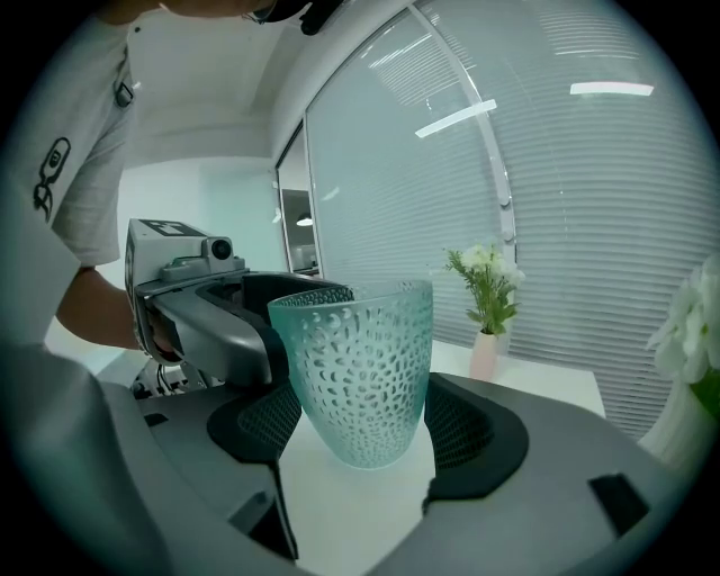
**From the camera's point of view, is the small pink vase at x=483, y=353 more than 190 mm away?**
yes

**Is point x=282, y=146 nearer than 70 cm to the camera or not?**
no

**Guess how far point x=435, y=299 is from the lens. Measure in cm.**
approx. 61.0 cm

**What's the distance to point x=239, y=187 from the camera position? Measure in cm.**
approx. 147.5 cm

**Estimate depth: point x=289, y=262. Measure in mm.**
approx. 1917 mm

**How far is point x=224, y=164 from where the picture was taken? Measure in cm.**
approx. 132.6 cm

